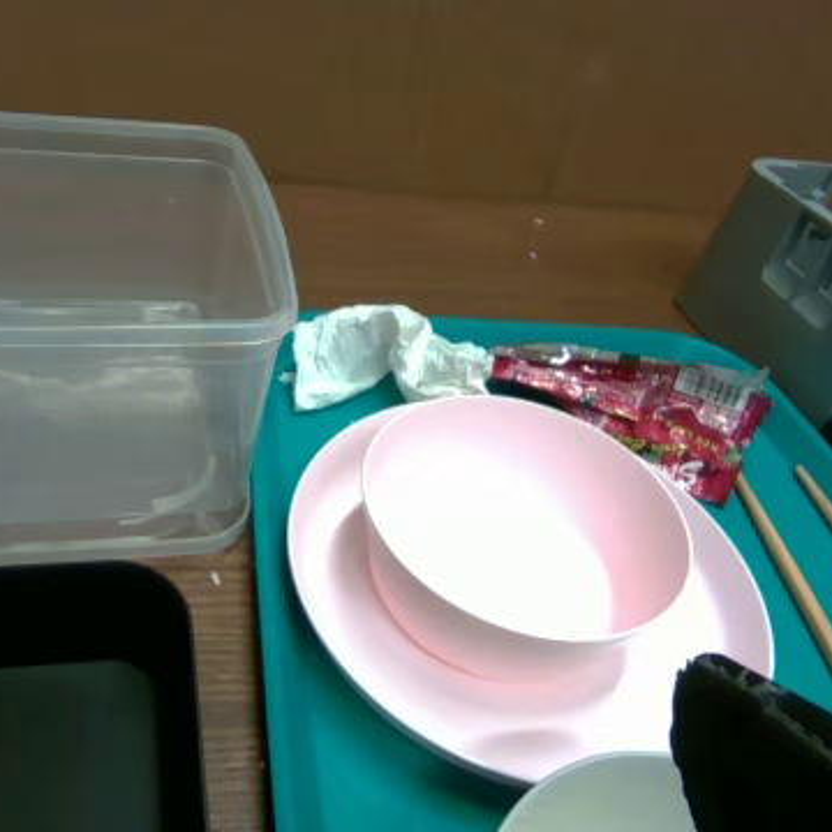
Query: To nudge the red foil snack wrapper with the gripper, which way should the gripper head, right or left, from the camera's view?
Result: right
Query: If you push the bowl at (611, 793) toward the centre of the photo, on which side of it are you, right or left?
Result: right
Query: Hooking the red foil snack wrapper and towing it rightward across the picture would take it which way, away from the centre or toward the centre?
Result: away from the centre
